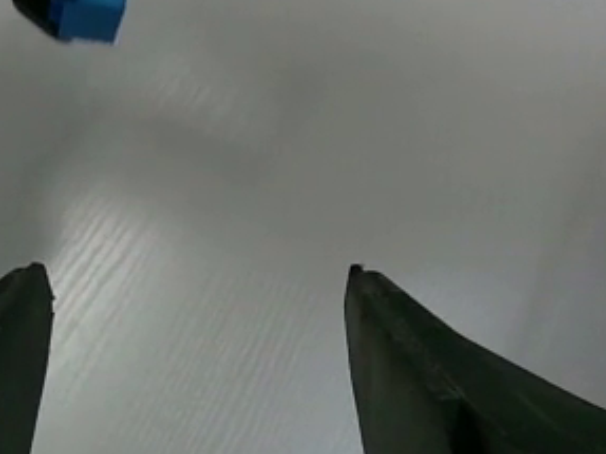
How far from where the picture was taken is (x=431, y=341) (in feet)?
0.357

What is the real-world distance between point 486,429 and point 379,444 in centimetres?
4.7

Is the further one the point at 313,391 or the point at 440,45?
the point at 440,45

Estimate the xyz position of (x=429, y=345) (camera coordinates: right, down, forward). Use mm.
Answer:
(16, 15, 107)

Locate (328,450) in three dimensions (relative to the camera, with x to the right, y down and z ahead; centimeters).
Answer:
(1.1, 10.0, 37.9)

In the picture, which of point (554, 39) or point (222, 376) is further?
point (554, 39)

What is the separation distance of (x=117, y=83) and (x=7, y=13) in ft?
0.200

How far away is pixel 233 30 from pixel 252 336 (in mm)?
156

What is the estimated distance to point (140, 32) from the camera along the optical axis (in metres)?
0.399

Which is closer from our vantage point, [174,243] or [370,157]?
[174,243]

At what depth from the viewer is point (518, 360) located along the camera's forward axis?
430 mm

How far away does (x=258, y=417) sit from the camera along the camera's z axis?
370mm

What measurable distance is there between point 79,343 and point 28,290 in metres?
0.222

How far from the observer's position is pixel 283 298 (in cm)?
39.0

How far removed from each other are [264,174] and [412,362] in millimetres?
307

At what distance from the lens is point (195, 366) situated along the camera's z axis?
0.366 meters

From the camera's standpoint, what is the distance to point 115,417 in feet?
1.137

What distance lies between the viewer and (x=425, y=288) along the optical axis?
0.420m

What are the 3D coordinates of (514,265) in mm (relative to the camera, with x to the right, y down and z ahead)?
(109, 19, 444)

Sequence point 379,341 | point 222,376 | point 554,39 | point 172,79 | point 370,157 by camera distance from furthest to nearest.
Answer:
point 554,39 > point 370,157 > point 172,79 > point 222,376 > point 379,341

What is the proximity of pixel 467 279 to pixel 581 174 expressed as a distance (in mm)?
104

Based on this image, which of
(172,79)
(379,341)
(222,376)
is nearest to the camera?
(379,341)

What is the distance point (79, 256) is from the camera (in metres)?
0.359
